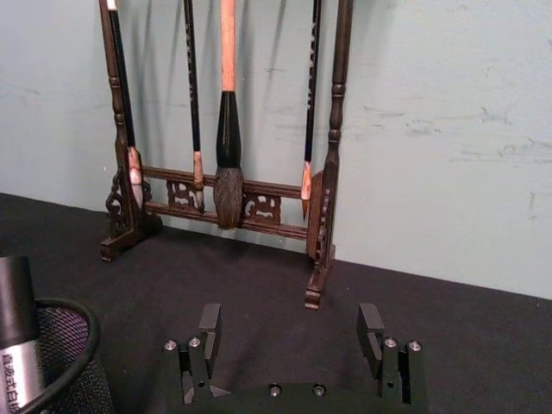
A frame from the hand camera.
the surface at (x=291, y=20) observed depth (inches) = 14
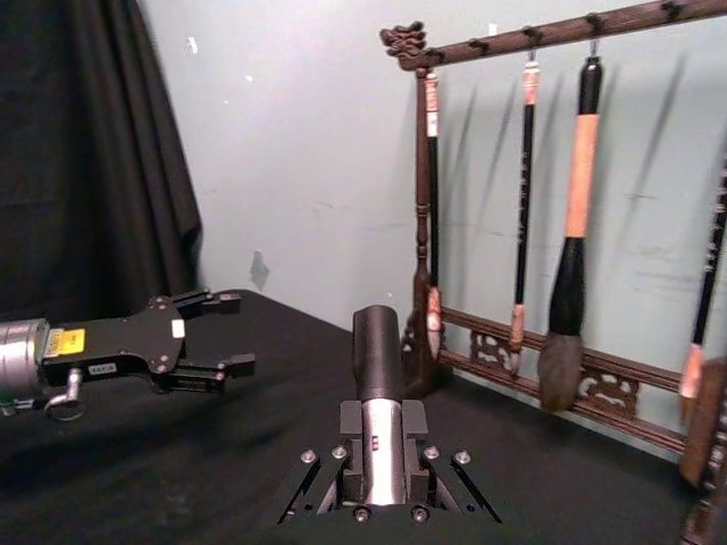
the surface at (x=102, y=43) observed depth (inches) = 32
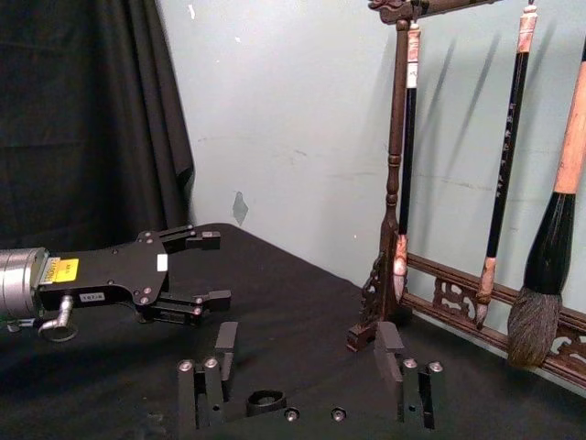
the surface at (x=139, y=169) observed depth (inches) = 35
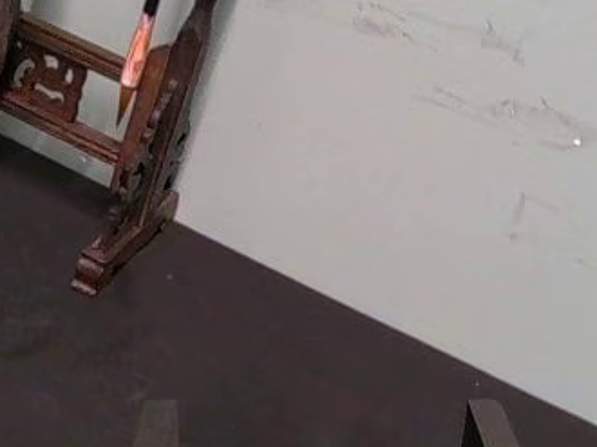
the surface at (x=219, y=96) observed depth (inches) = 16
